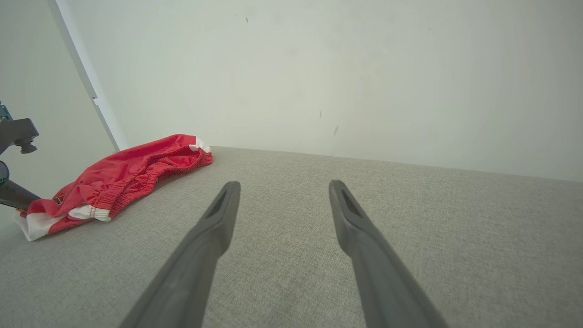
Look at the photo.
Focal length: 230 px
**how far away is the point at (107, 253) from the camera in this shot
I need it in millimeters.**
197 mm.

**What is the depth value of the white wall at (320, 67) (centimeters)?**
42.8 cm.

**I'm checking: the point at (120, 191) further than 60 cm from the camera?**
No.

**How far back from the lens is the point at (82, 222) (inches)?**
9.9 in.

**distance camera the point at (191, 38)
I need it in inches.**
22.5 in.

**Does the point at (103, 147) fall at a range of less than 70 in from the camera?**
Yes.

